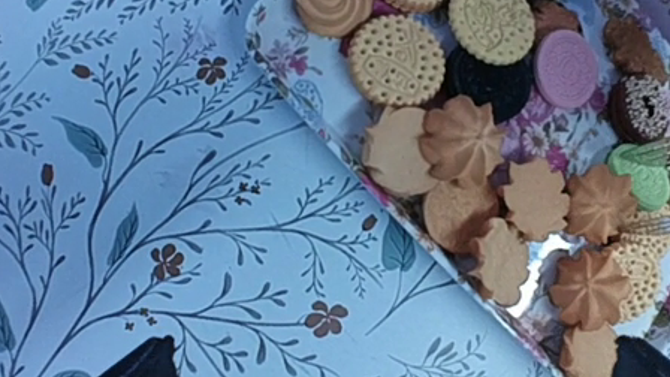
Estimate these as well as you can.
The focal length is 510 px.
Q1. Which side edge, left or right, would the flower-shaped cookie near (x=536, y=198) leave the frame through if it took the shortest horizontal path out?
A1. right

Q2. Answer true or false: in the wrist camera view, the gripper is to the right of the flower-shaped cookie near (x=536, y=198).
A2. false

